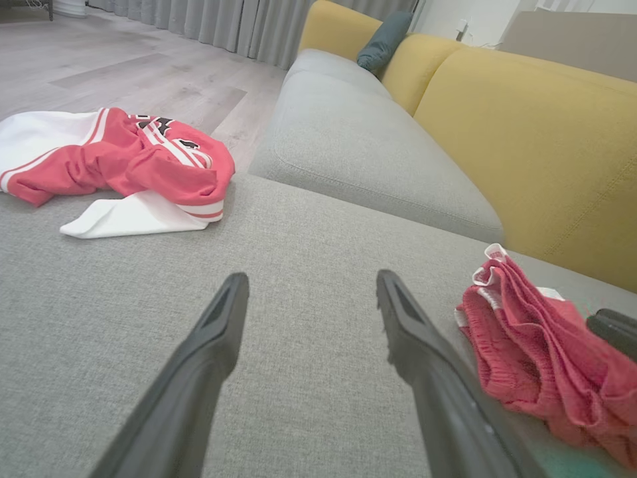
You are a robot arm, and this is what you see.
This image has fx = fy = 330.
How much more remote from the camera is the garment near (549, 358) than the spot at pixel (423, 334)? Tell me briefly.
Just about 13.8 cm.
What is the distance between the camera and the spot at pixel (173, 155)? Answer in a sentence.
The depth is 28.9 cm.
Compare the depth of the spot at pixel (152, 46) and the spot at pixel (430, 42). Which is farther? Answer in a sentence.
It's the spot at pixel (152, 46).
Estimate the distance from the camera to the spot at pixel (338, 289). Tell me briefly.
Around 28.6 cm.
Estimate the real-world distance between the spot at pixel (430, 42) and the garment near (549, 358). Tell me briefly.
189.7 cm
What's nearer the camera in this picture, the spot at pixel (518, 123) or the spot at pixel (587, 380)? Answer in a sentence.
The spot at pixel (587, 380) is closer to the camera.
